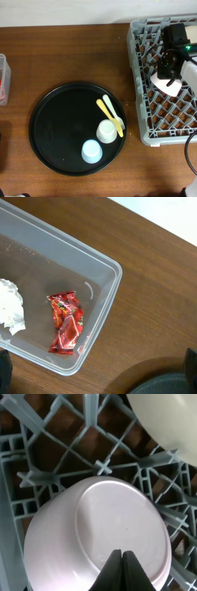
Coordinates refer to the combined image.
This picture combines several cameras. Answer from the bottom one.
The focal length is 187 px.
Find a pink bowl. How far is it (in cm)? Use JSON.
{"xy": [95, 532], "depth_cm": 11.8}
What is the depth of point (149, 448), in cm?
21.7
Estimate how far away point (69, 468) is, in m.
0.202
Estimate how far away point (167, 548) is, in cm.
14.6
